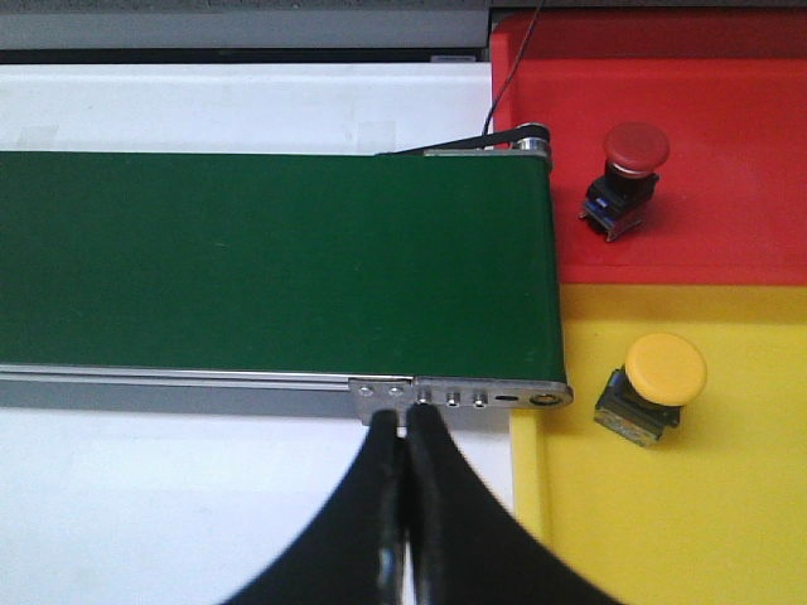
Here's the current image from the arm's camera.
If y counts upward from the bottom of the image, does max(y of the red button at (x=637, y=145), y of the yellow button at (x=665, y=368)) equal the y of the red button at (x=637, y=145)?
Answer:
yes
One statement says the yellow tray at (x=694, y=517) is right of the image centre; another says it is left. Which should be accepted, the second or the first?
Answer:
the first
Would lifting the yellow button at (x=665, y=368) straight up in the picture leave it on the right side of the image?
Answer:
yes
